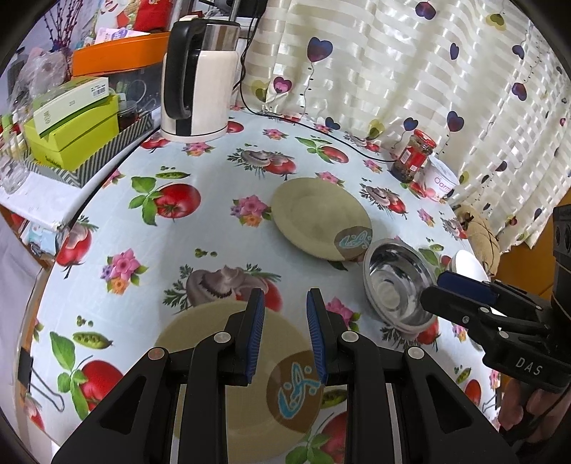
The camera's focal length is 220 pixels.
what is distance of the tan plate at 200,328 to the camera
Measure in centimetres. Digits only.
16.8

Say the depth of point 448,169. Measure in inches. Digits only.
18.6

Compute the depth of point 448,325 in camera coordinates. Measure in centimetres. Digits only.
25.5

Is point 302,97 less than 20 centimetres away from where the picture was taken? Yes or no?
No

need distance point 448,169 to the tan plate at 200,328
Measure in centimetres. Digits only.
67.9

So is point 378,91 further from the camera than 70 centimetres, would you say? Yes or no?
No

